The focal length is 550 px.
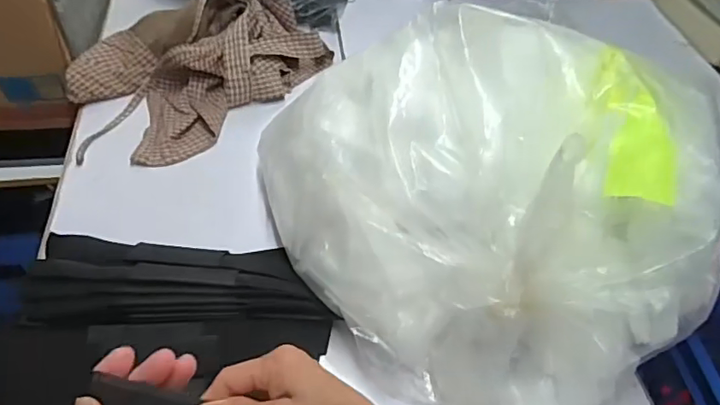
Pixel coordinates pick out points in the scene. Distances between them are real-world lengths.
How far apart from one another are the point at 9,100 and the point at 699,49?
1112mm

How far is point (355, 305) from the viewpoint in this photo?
530mm

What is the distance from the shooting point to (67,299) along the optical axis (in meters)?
0.532

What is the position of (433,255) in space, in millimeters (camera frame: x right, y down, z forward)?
(66, 48, 484)

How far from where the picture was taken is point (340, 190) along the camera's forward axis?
20.39 inches

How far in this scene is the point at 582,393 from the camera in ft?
1.593

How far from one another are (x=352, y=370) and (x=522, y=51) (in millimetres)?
343

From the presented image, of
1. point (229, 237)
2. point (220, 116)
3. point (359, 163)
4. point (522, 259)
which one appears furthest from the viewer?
point (220, 116)

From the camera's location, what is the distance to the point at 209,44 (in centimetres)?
79.0

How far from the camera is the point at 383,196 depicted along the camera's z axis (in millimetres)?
500

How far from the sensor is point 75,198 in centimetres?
66.7

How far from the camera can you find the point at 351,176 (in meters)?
0.510

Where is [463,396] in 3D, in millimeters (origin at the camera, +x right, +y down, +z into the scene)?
(98, 183, 509)

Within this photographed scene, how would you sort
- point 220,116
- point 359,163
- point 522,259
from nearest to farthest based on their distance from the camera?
point 522,259 → point 359,163 → point 220,116

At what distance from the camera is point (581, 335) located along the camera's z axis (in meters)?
0.491

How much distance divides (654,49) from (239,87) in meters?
0.772

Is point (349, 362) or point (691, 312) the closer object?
point (691, 312)

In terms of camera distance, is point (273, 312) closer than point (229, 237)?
Yes

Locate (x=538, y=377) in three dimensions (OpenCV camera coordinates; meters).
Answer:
(0.167, 0.164, 0.504)

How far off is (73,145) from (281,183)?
1.038ft

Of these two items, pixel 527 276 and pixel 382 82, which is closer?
pixel 527 276

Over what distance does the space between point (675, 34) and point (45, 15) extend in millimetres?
1013

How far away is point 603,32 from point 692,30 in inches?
7.09
